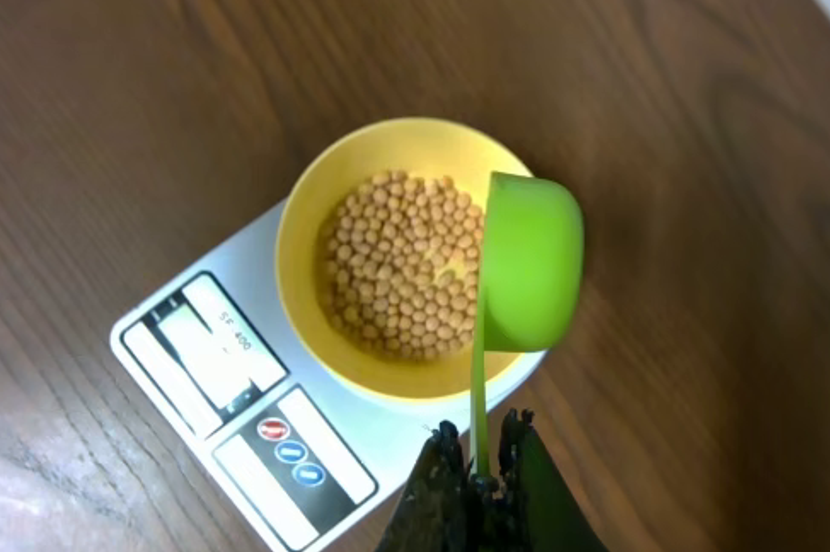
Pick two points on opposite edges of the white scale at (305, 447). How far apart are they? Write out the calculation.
Actual size ≈ 15.3 cm
Edge pixels: (197, 261), (388, 497)
Size in the image = sqrt((388 - 197)^2 + (497 - 261)^2) = 304 px
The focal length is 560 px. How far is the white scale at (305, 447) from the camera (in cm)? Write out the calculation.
Distance from the camera = focal length * actual size / size in the image = 560 * 15.3 / 304 = 28.2 cm
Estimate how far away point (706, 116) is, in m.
0.358
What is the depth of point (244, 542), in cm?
28.6
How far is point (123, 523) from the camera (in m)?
0.277
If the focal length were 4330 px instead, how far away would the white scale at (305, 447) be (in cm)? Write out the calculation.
Distance from the camera = focal length * actual size / size in the image = 4330 * 15.3 / 304 = 217.9 cm
